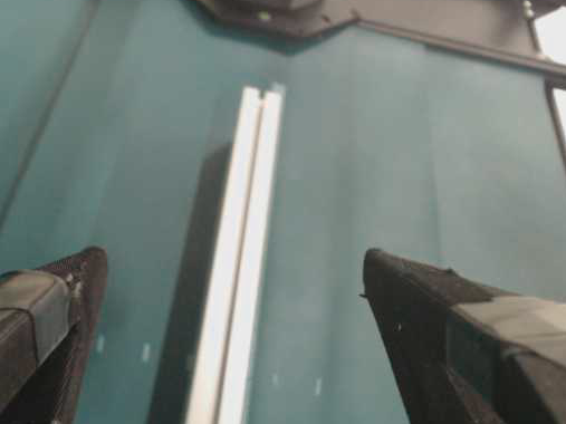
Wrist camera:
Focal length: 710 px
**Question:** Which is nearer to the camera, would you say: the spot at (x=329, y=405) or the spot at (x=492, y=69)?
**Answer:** The spot at (x=329, y=405).

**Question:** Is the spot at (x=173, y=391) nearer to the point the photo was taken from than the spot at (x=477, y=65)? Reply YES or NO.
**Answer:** YES.

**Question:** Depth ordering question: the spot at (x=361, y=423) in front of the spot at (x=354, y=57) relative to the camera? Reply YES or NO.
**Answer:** YES.

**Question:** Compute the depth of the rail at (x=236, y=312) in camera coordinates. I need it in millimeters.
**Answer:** Around 463 mm.

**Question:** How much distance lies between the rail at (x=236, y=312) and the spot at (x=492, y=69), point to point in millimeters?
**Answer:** Around 456 mm.

